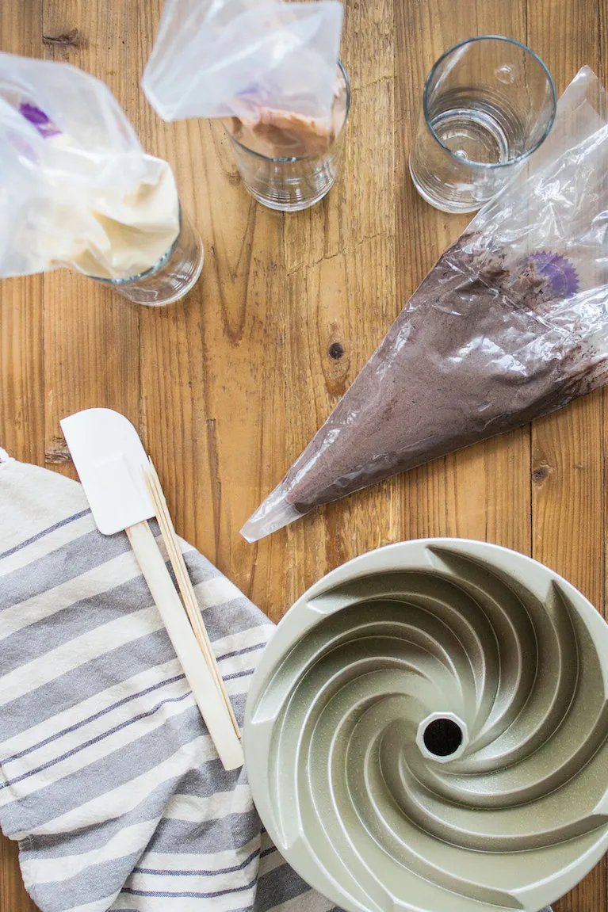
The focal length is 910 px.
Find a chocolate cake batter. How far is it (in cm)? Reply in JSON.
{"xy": [452, 374], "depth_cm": 61.1}
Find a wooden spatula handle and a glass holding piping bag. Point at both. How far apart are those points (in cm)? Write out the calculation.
Wooden spatula handle: pixel (185, 646), depth ≈ 62.5 cm
Glass holding piping bag: pixel (291, 152), depth ≈ 54.7 cm
Difference in the image plane ≈ 32.3 cm
Depth difference = 62.5 - 54.7 = 7.8 cm
Distance = √(difference in the image plane² + depth difference²) = √(32.3² + 7.8²) = 33.2 cm
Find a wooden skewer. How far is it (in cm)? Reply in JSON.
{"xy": [185, 583], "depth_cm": 62.5}
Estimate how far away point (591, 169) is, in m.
0.623
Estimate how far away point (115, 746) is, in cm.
63.7
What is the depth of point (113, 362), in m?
0.645
